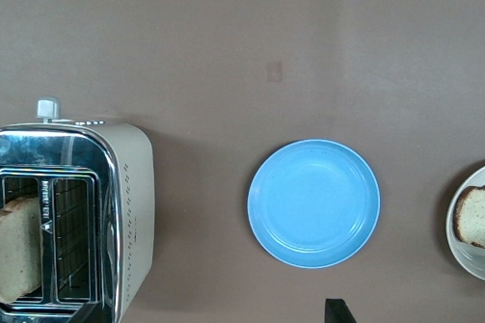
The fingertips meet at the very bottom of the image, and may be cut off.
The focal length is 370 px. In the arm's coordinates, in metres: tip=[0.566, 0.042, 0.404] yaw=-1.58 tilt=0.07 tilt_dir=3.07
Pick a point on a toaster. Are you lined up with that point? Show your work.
Toaster: pixel (88, 169)
Where the gripper would land: (234, 166)
Gap right in the image ≈ -0.147 m
Gap up in the image ≈ 0.029 m
Image right, in the arm's axes = (cos(yaw), sin(yaw)) = (cos(-1.58), sin(-1.58)) = (-0.009, -1.000)
Image up, in the arm's axes = (-sin(yaw), cos(yaw)) = (1.000, -0.009)
Move = gap right × image right + gap up × image up = -0.147 × (-0.009, -1.000) + 0.029 × (1.000, -0.009) = (0.030, 0.147) m
Goal = tip + move = (0.566, 0.042) + (0.030, 0.147) = (0.596, 0.189) m
Length of the move = √(0.030² + 0.147²) = 0.150 m
Lined up (within 0.02 m)? 0.150 ≥ 0.02, so no
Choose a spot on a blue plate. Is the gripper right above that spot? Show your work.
Blue plate: pixel (312, 197)
Where the gripper would land: (234, 166)
Gap right in the image ≈ 0.118 m
Gap up in the image ≈ -0.049 m
Image right, in the arm's axes = (cos(yaw), sin(yaw)) = (cos(-1.58), sin(-1.58)) = (-0.009, -1.000)
Image up, in the arm's axes = (-sin(yaw), cos(yaw)) = (1.000, -0.009)
Move = gap right × image right + gap up × image up = 0.118 × (-0.009, -1.000) + (-0.049) × (1.000, -0.009) = (-0.050, -0.118) m
Goal = tip + move = (0.566, 0.042) + (-0.050, -0.118) = (0.516, -0.076) m
Length of the move = √((-0.050)² + (-0.118)²) = 0.128 m
Lined up (within 0.02 m)? 0.128 ≥ 0.02, so no
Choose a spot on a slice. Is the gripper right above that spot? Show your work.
Slice: pixel (9, 241)
Where the gripper would land: (234, 166)
Gap right in the image ≈ -0.226 m
Gap up in the image ≈ -0.040 m
Image right, in the arm's axes = (cos(yaw), sin(yaw)) = (cos(-1.58), sin(-1.58)) = (-0.009, -1.000)
Image up, in the arm's axes = (-sin(yaw), cos(yaw)) = (1.000, -0.009)
Move = gap right × image right + gap up × image up = -0.226 × (-0.009, -1.000) + (-0.040) × (1.000, -0.009) = (-0.038, 0.226) m
Goal = tip + move = (0.566, 0.042) + (-0.038, 0.226) = (0.528, 0.268) m
Length of the move = √((-0.038)² + 0.226²) = 0.229 m
Lined up (within 0.02 m)? 0.229 ≥ 0.02, so no
